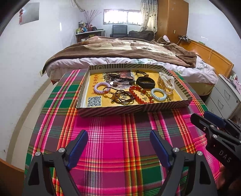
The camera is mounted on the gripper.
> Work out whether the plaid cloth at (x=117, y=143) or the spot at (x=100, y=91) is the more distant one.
the spot at (x=100, y=91)
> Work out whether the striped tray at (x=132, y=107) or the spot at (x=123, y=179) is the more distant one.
the striped tray at (x=132, y=107)
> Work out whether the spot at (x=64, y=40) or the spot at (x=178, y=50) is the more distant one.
the spot at (x=64, y=40)
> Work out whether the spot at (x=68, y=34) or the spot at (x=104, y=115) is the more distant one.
the spot at (x=68, y=34)
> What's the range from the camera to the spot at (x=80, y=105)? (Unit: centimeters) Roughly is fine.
21 centimetres
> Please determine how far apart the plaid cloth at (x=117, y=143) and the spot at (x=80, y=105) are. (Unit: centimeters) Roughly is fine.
13 centimetres
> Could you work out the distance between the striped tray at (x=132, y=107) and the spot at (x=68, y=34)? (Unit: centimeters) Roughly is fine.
239 centimetres
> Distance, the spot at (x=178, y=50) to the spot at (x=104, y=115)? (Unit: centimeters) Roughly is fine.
164 centimetres
